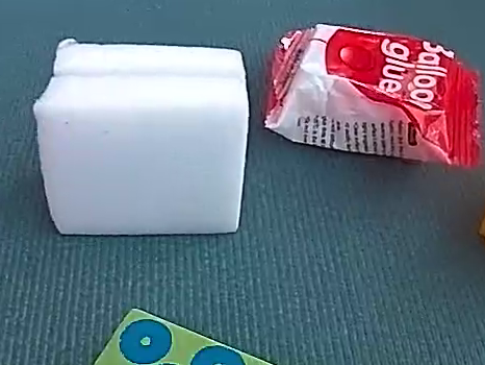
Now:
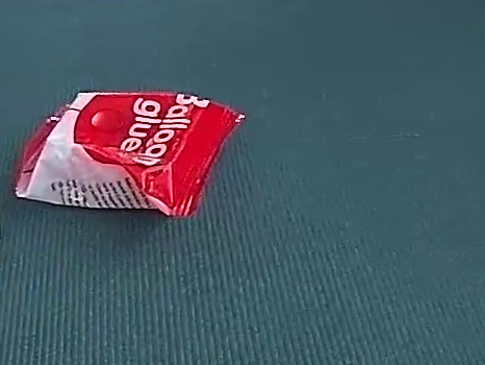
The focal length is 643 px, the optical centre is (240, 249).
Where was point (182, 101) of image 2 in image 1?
[430, 49]
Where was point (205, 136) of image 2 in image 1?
[460, 86]
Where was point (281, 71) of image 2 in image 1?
[473, 34]
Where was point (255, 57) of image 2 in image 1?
[443, 17]
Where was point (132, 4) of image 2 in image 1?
out of view
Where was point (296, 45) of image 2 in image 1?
[476, 10]
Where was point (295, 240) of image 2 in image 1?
out of view
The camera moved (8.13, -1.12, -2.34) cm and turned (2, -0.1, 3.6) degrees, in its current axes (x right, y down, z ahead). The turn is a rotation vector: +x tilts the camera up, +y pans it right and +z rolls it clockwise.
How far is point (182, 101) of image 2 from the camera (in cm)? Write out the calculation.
Same point in image 1: (430, 49)
Lens distortion: too large to triangulate
Depth by eye ~ 22.8 cm
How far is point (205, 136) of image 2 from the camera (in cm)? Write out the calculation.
Same point in image 1: (460, 86)
Lens distortion: too large to triangulate
Depth by eye ~ 22.2 cm
